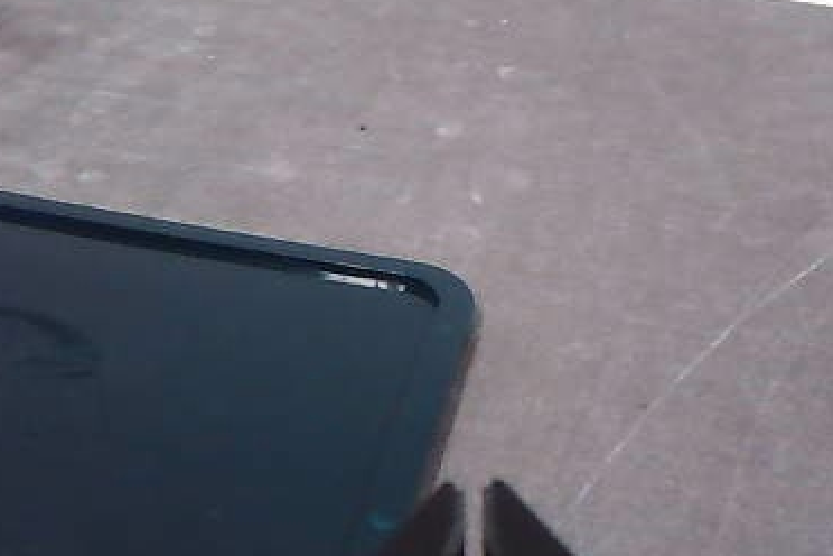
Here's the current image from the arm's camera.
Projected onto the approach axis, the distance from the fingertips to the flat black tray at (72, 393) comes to 6 inches.
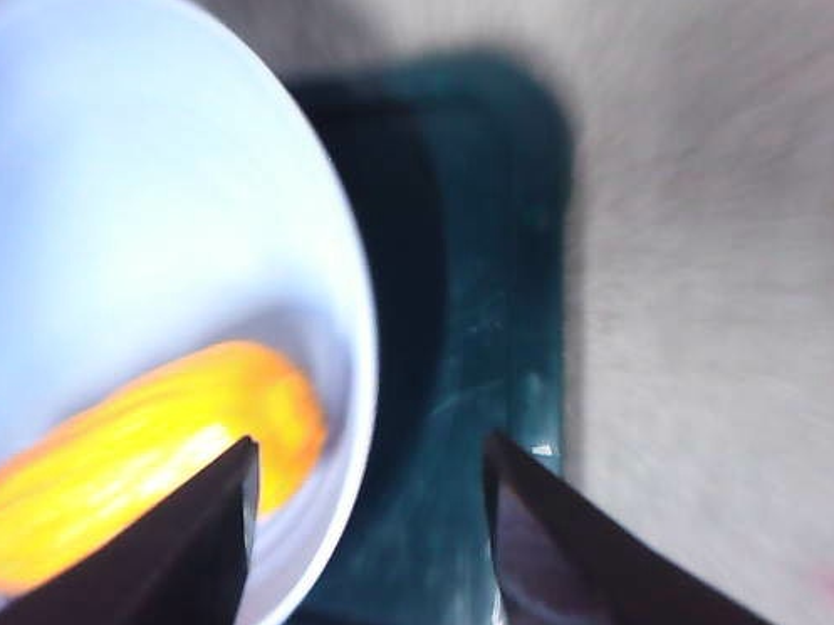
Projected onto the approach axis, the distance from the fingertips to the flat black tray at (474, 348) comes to 3 inches.
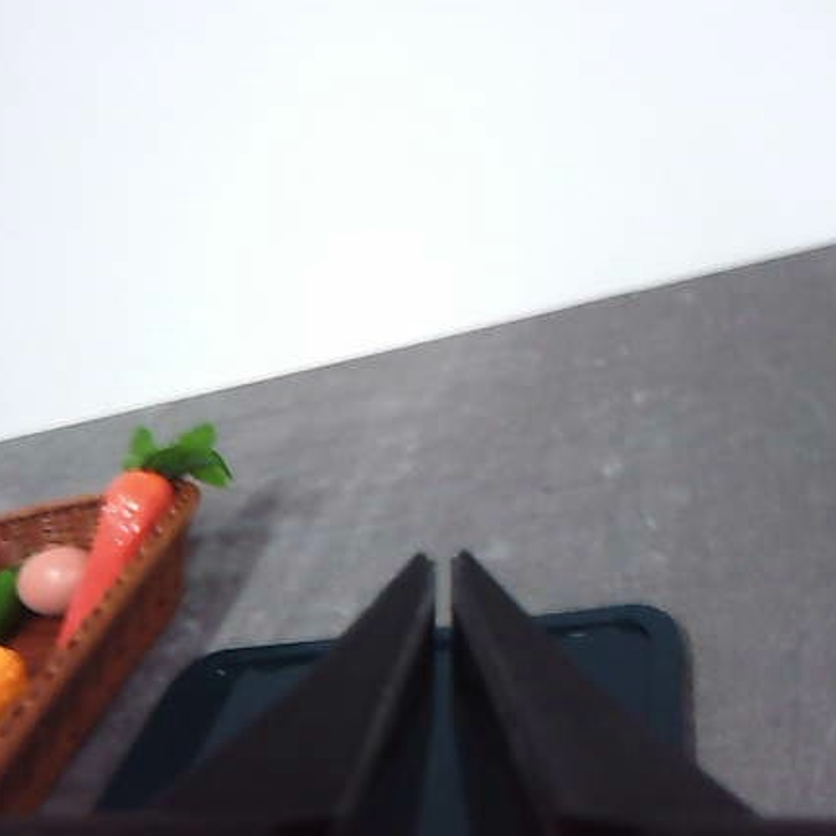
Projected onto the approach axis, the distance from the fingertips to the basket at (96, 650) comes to 10 inches.
